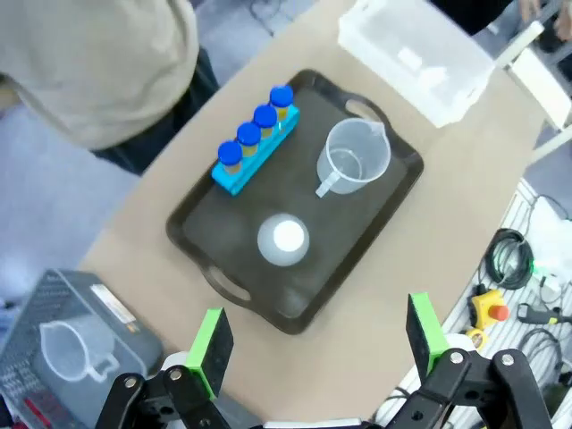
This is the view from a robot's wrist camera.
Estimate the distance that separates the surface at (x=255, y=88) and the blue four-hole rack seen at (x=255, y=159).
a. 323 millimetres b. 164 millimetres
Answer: b.
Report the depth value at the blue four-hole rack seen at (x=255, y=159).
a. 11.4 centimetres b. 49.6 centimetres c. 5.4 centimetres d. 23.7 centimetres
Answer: b.
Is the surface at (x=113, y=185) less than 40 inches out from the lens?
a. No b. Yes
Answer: a.
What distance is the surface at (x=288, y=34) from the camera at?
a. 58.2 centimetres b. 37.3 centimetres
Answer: a.
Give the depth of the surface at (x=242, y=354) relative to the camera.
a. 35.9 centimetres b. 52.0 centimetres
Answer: b.
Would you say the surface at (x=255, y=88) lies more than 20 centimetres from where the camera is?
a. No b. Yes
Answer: b.
